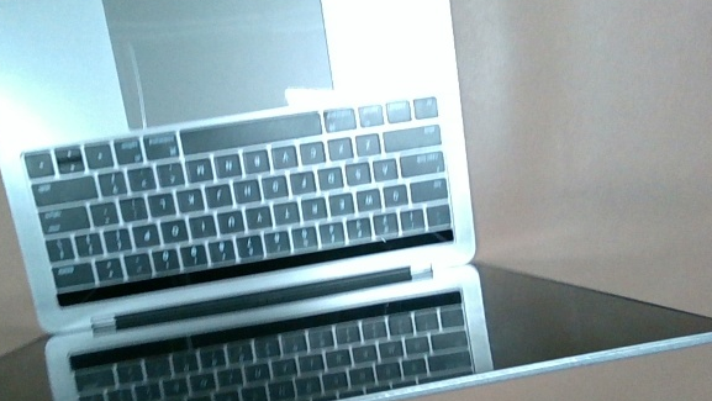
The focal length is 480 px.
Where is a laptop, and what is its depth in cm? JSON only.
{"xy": [231, 151], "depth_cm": 31.4}
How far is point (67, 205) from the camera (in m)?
0.308
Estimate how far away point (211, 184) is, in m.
0.315
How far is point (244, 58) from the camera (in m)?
0.307
